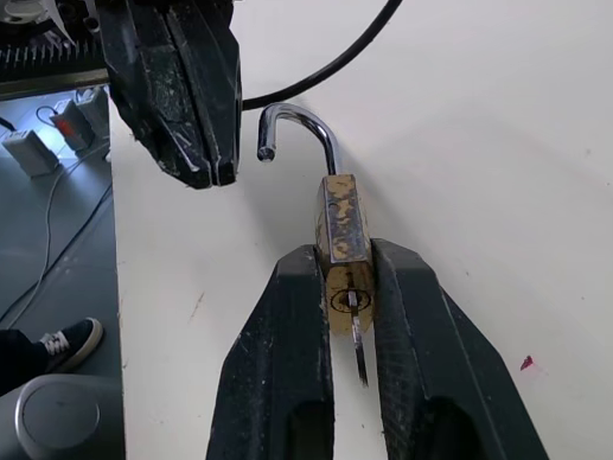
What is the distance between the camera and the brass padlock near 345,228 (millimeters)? Roughly 97 millimeters from the viewpoint.
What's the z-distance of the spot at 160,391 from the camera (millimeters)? I'd say 225 millimeters.
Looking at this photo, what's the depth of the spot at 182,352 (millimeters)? The camera is 236 millimeters from the spot at 182,352.
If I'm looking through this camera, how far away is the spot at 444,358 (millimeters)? 66 millimeters, roughly.
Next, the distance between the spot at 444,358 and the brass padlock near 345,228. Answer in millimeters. ~38 millimeters
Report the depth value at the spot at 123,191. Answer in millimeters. It's roughly 335 millimeters from the lens.
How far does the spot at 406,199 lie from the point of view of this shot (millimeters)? Estimated at 259 millimeters.
